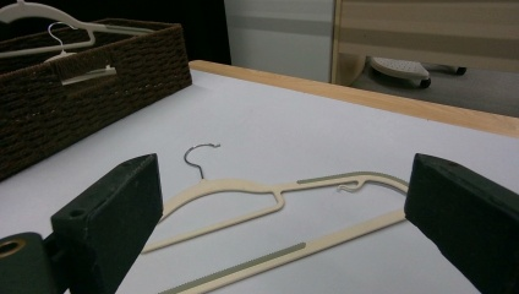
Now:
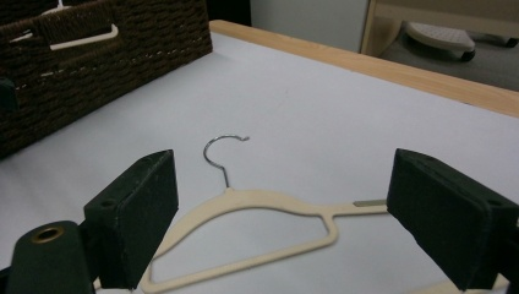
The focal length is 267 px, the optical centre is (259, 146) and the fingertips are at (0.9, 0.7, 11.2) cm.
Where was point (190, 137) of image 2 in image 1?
[173, 147]
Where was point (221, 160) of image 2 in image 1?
[198, 161]
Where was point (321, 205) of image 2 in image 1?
[272, 185]
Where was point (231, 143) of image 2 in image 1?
[206, 150]
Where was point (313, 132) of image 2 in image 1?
[272, 138]
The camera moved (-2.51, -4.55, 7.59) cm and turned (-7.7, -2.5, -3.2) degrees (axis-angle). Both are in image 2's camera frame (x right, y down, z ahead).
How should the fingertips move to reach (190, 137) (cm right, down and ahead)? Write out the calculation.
Same point in image 1: (173, 147)
Lens distortion: small
Without the rotation = (173, 147) rotated by (7.7, 2.5, 3.2) degrees = (186, 107)
Shift in y = 107 − 137 = -30 px
Pixels from centre = 107 − 146 = -39 px
Depth = (focal length × move down − pixels from centre × move ahead) ÷ shift = (267 × (-4.55) − (-39) × 7.59) ÷ (-30) = (-1214.85 − (-296.01)) ÷ (-30) = -918.84 ÷ (-30) = 30.6 cm
Right of the camera = (x − centre x) × depth ÷ focal length = (190 − 259) × 30.6 ÷ 267 = -7.9 cm
Down from the camera = (y − centre y) × depth ÷ focal length = (137 − 146) × 30.6 ÷ 267 = -1.0 cm
From the fingertips = (right, down, depth) − fingertips = (-7.9, -1.0, 30.6) − (0.9, 0.7, 11.2) = (-8.8, -1.7, 19.4) cm
Would the fingertips close on that exact spot? no
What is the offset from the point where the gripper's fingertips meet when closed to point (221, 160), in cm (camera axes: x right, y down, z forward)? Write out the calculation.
Same point in image 1: (198, 161)
Lens distortion: small
Without the rotation = (198, 161) rotated by (7.7, 2.5, 3.2) degrees = (210, 122)
Shift in y = 122 − 160 = -38 px
Pixels from centre = 122 − 146 = -24 px
Depth = (focal length × move down − pixels from centre × move ahead) ÷ shift = (267 × (-4.55) − (-24) × 7.59) ÷ (-38) = (-1214.85 − (-182.16)) ÷ (-38) = -1032.69 ÷ (-38) = 27.2 cm
Right of the camera = (x − centre x) × depth ÷ focal length = (221 − 259) × 27.2 ÷ 267 = -3.9 cm
Down from the camera = (y − centre y) × depth ÷ focal length = (160 − 146) × 27.2 ÷ 267 = 1.4 cm
From the fingertips = (right, down, depth) − fingertips = (-3.9, 1.4, 27.2) − (0.9, 0.7, 11.2) = (-4.8, 0.7, 16.0) cm
Would the fingertips close on that exact spot? no
